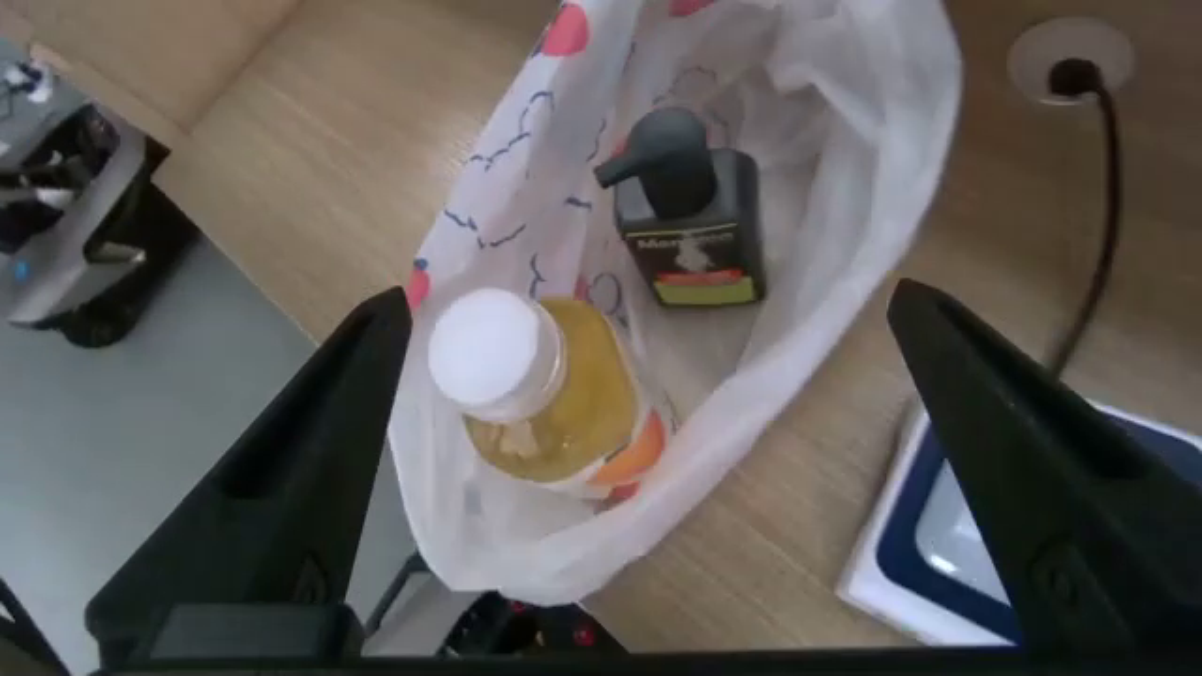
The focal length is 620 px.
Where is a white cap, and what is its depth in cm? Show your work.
Location: (494, 357)
Endpoints: (467, 413), (524, 299)
Span in pixels = √((524 − 467)² + (413 − 299)²) = 127 px
Real span ≈ 4.0 cm
Distance = focal length × real span / span in pixels = 620 × 4.0 / 127 = 19.5 cm
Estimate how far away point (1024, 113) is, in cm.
31.6
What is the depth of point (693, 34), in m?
0.338
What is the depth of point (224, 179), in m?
0.465
